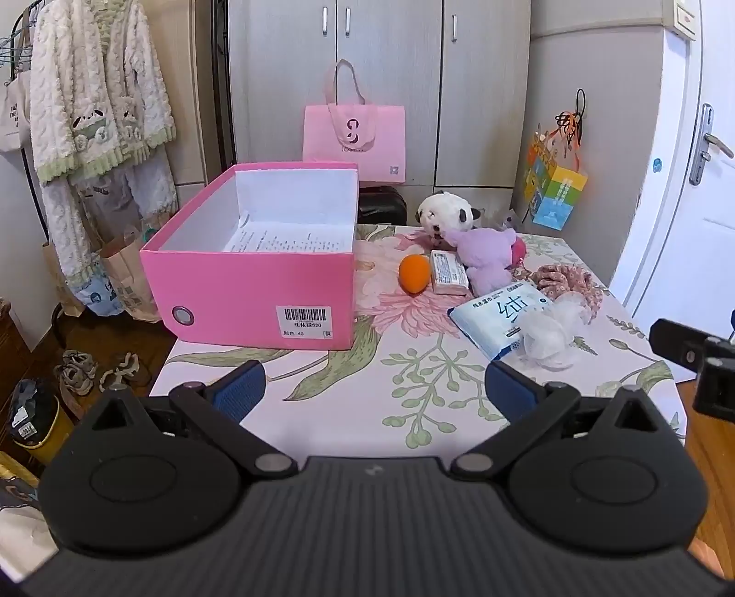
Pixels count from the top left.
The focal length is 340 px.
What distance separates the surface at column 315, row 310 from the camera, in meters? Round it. 0.30 metres
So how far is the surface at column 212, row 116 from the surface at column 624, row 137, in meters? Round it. 1.37 metres
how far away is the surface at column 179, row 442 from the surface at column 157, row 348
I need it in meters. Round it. 1.37 metres
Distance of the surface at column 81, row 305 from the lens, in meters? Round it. 1.02 metres
